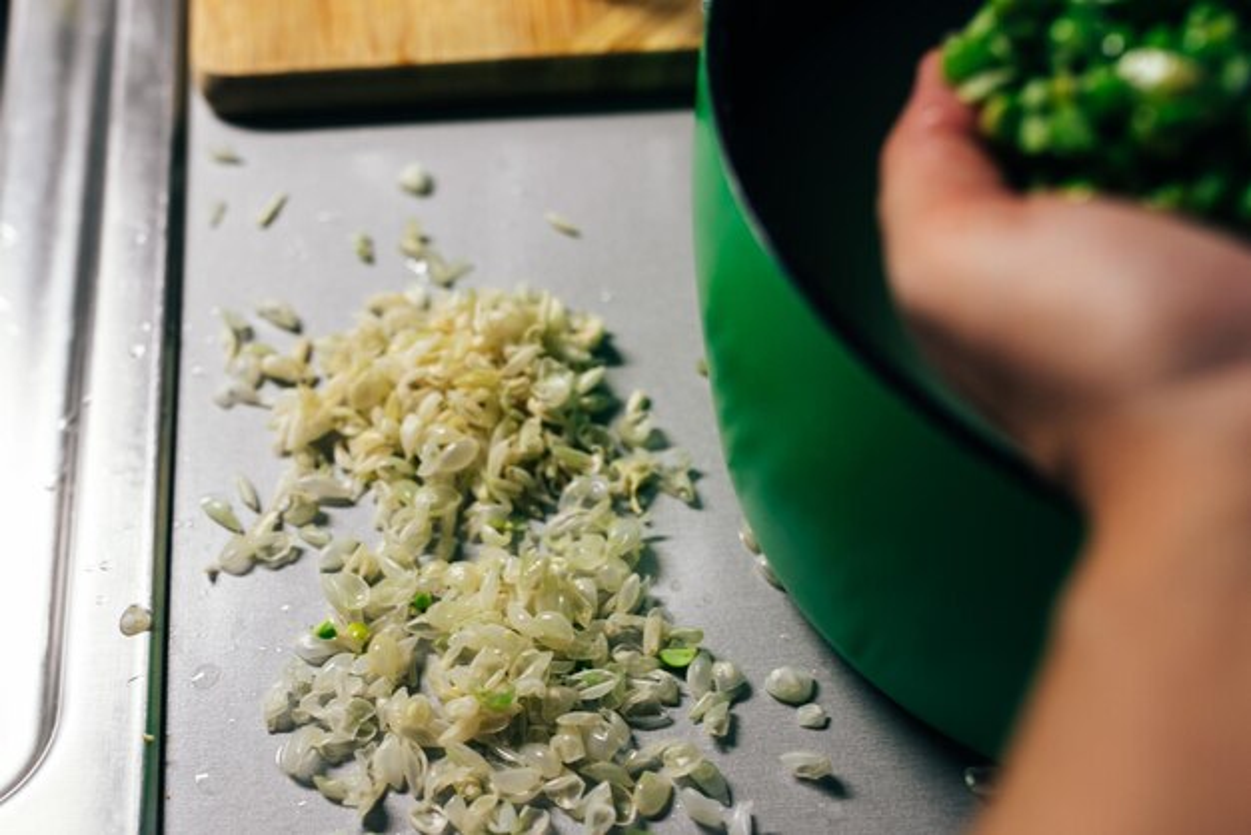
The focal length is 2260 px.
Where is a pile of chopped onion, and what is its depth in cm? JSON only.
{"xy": [478, 570], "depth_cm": 75.7}
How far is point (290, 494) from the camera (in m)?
0.788
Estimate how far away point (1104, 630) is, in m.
0.545
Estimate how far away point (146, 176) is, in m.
0.889
